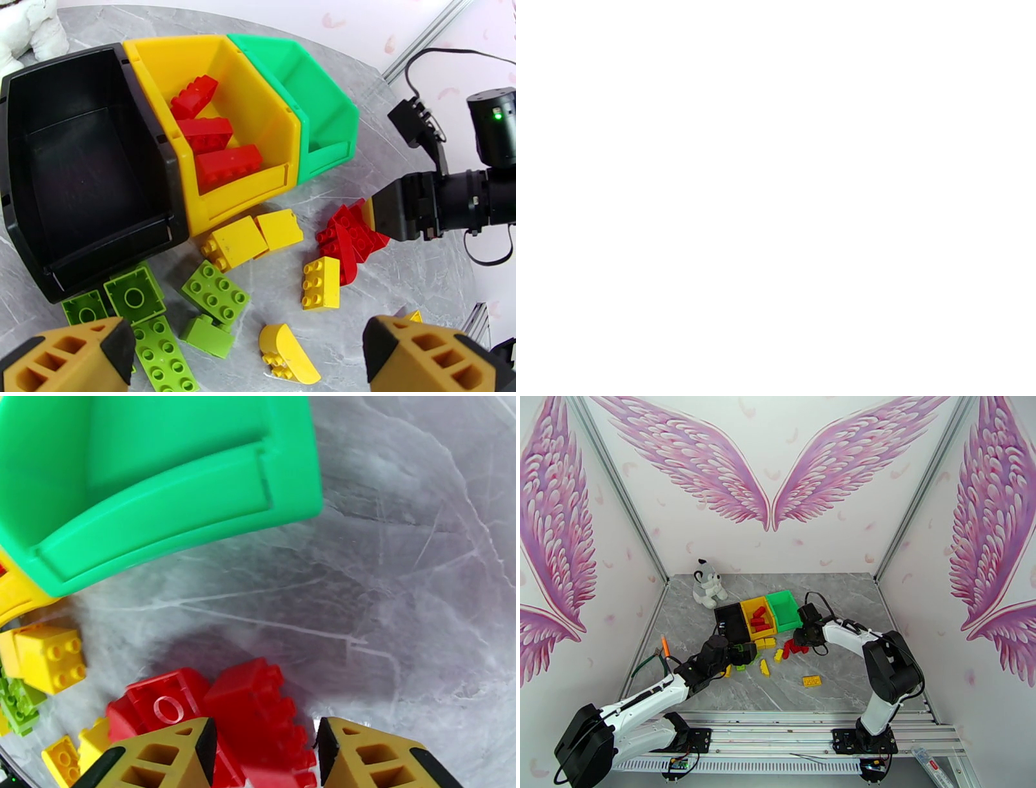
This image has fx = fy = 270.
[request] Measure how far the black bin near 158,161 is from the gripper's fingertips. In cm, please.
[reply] approx. 12.6 centimeters
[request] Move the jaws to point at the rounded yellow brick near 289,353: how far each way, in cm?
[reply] 2.9 centimeters to the right and 10.7 centimeters down
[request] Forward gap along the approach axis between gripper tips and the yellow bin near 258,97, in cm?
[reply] approx. 21.0 centimeters
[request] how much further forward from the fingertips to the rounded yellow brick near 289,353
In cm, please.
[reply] approx. 5.3 centimeters
